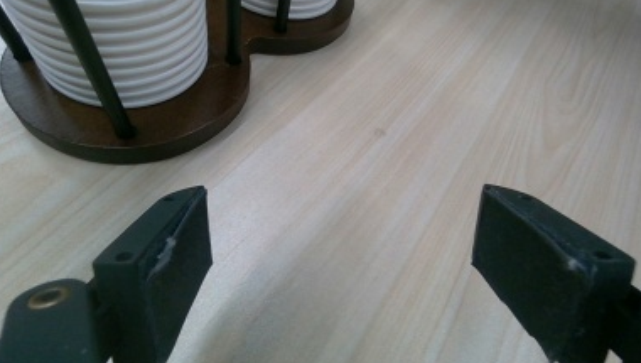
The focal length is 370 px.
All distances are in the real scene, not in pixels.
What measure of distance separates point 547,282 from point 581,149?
18.5 centimetres

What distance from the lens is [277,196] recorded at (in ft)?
0.513

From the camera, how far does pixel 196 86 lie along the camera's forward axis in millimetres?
168

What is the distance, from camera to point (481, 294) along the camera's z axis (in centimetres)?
15.1

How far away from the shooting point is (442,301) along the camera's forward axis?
0.479 feet

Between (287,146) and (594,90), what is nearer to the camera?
(287,146)

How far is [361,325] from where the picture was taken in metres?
0.134

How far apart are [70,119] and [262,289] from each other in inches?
4.11

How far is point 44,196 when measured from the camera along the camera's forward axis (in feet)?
0.443

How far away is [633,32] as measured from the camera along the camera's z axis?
315 mm

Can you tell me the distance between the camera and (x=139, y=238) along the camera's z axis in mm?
68

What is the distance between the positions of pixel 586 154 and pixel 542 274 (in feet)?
0.600

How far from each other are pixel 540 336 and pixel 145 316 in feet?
0.251

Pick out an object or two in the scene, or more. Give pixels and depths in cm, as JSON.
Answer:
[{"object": "holder", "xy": [120, 124], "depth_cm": 13.8}]

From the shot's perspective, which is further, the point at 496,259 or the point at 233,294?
the point at 233,294

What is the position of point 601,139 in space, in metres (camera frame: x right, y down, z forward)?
(0.170, -0.026, 0.227)

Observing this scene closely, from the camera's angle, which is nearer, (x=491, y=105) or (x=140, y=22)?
(x=140, y=22)

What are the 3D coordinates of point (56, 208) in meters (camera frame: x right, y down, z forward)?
(-0.100, 0.010, 0.133)
